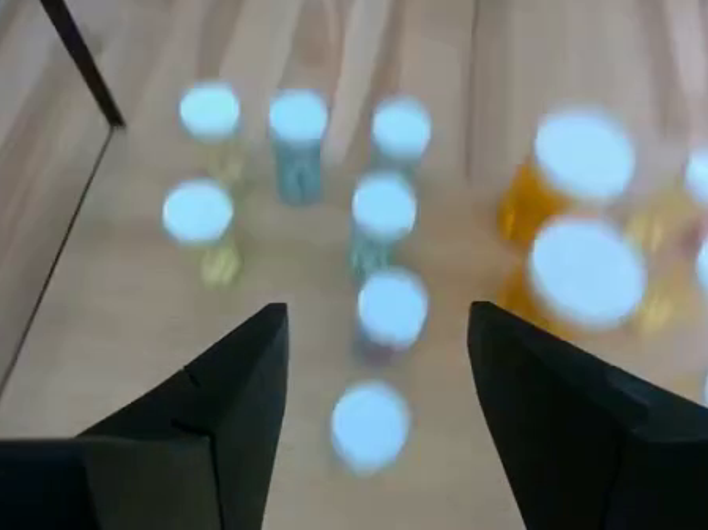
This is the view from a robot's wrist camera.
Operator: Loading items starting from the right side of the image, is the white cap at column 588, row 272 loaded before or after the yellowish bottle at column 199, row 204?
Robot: before
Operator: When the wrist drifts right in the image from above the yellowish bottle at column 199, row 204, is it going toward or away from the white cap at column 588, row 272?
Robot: toward
